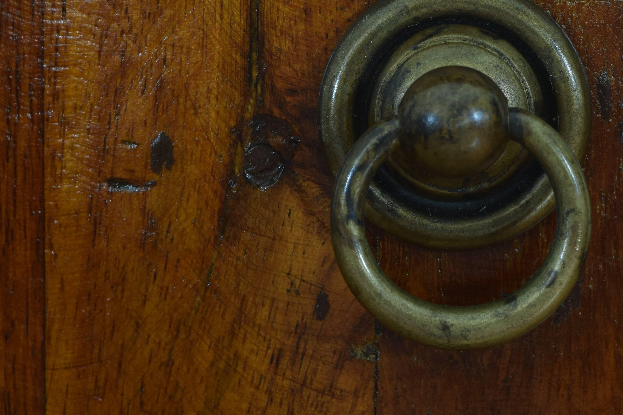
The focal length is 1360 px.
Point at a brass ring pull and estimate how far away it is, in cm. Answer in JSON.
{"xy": [460, 149], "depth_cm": 21.8}
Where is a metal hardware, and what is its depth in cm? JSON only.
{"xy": [456, 147], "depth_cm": 21.8}
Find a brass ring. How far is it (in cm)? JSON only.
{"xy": [448, 11], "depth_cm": 24.0}
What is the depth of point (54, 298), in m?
0.24
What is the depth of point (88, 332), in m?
0.24
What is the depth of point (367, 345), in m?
0.24
